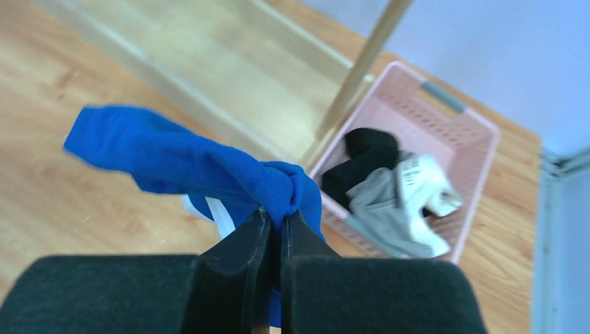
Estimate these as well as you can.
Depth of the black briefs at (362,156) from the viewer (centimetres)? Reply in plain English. The black briefs at (362,156) sits 42.0 cm from the camera.
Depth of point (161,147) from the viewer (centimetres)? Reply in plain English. Point (161,147) sits 13.3 cm from the camera.
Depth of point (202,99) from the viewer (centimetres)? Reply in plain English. Point (202,99) sits 41.4 cm from the camera.
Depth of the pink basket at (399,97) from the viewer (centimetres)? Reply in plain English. The pink basket at (399,97) sits 53.0 cm from the camera.
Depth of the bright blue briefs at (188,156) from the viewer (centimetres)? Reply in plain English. The bright blue briefs at (188,156) sits 13.0 cm from the camera.
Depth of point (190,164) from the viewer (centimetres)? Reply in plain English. Point (190,164) sits 13.0 cm from the camera.
